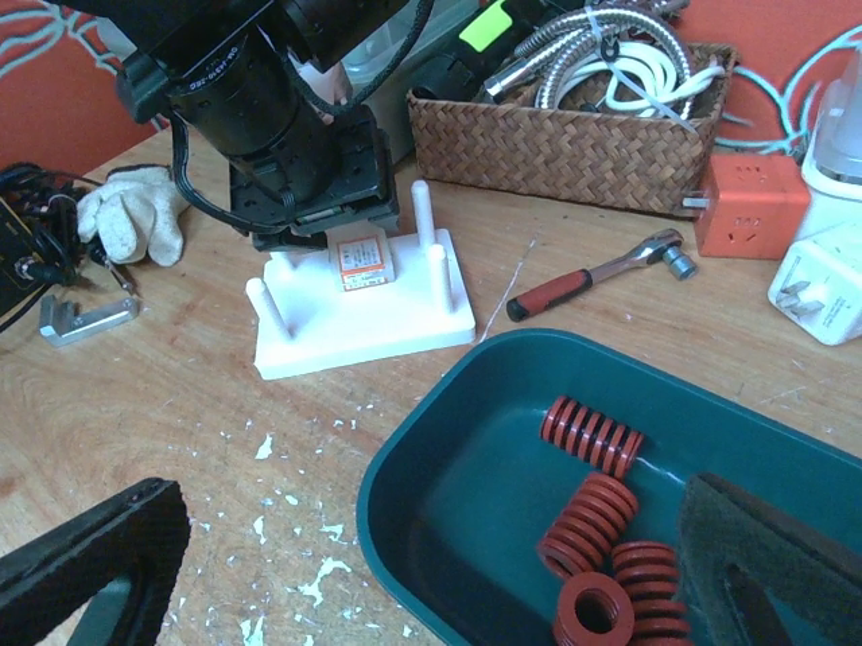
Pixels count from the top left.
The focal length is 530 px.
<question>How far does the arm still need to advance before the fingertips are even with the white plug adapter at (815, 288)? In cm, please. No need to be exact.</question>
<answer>24</answer>
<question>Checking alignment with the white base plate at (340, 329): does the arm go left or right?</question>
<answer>left</answer>
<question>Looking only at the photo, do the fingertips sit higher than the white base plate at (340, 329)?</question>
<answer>no</answer>
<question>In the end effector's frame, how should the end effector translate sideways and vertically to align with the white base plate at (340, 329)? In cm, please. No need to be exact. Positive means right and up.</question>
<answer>(-7, -11)</answer>
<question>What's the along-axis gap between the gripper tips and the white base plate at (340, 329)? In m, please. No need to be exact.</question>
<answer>0.27</answer>
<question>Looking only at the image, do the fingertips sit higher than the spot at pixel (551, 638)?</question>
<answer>yes</answer>
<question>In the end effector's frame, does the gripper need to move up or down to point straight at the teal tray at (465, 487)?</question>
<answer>down</answer>
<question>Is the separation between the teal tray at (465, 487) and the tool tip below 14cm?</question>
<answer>no</answer>
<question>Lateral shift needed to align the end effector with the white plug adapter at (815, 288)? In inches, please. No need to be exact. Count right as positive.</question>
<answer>10</answer>
